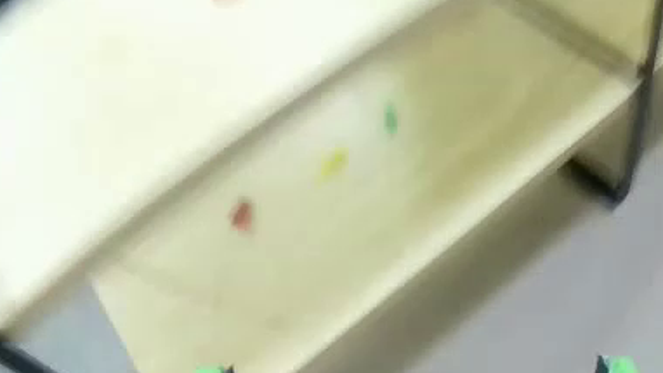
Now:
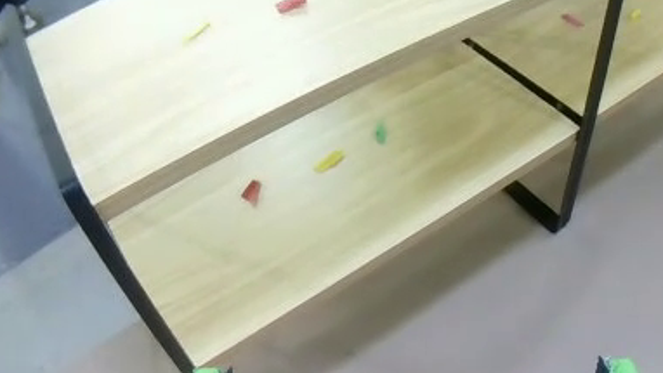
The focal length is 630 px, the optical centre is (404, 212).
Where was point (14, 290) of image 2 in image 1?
hidden
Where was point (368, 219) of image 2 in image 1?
[383, 239]
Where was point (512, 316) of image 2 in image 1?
[576, 317]
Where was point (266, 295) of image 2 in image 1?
[264, 354]
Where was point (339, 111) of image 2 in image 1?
[339, 96]
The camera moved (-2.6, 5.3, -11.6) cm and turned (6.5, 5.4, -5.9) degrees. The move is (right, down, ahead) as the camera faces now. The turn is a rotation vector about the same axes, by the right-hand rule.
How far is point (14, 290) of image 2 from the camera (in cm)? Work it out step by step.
Match in image 1: hidden, so can't triangulate
Depth ≈ 164.1 cm
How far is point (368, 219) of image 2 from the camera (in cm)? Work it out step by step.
Match in image 1: (383, 239)
Lens distortion: small
With the camera's turn undone = (383, 239) rotated by (-6.5, -5.4, 5.9) degrees = (316, 306)
Shift in y = 306 − 219 = 87 px
Pixels from centre = 306 − 212 = 94 px
Depth = (focal length × move down − pixels from centre × move ahead) / shift = (630 × 5.3 − 94 × (-11.6)) / 87 = (3339 − (-1090.4)) / 87 = 4429.4 / 87 = 50.9 cm
